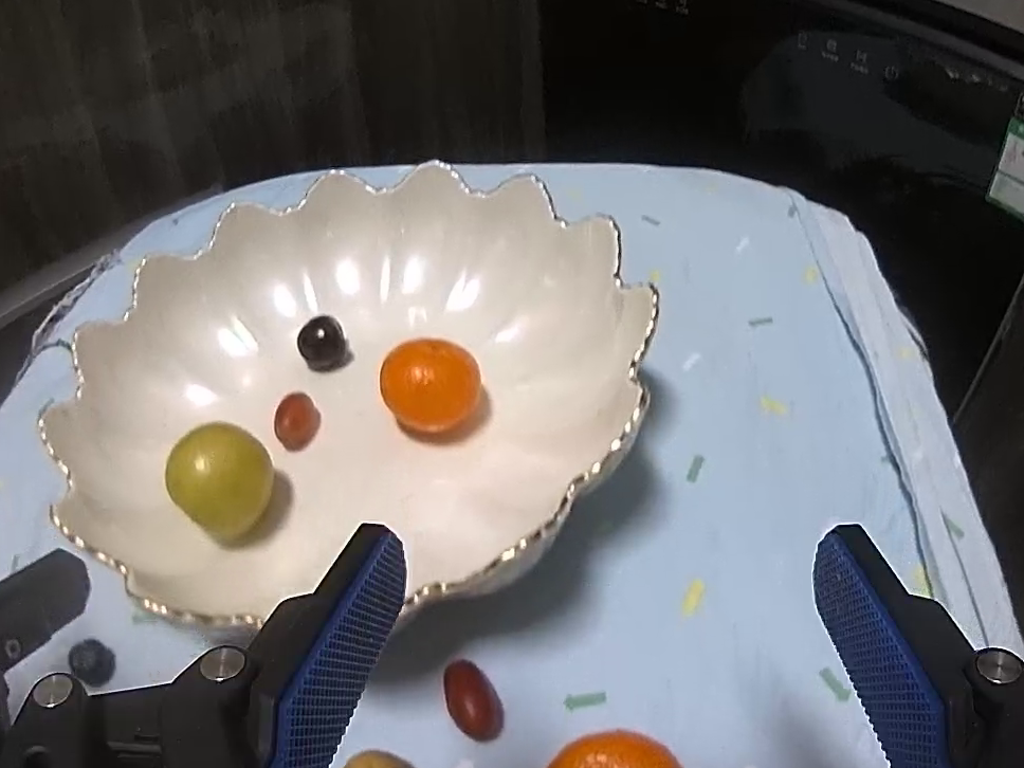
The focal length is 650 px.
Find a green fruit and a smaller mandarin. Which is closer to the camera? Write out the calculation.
Green fruit: at (220, 474), depth ≈ 22.0 cm
Smaller mandarin: at (432, 383), depth ≈ 27.1 cm
Compare the depths: 22.0 < 27.1
Closer: green fruit
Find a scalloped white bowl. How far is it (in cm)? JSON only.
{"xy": [491, 274], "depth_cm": 34.6}
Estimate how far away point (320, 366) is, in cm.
31.6
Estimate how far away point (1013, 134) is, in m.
0.352
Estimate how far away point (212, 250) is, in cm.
32.1
